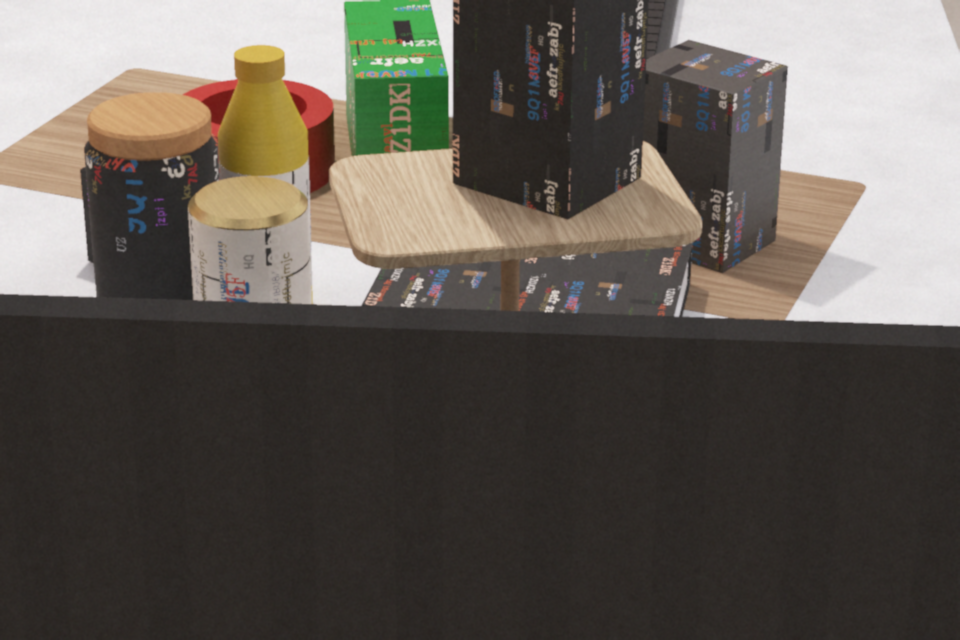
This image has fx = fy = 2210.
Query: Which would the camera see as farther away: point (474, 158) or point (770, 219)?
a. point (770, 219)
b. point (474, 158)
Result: a.
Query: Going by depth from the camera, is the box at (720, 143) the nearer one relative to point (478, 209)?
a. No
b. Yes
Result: a.
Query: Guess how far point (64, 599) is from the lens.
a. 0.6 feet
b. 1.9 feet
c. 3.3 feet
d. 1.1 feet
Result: c.
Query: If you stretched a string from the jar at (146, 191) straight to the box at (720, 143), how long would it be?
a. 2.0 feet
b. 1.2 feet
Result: b.
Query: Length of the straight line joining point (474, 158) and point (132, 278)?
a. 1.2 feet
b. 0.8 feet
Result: b.
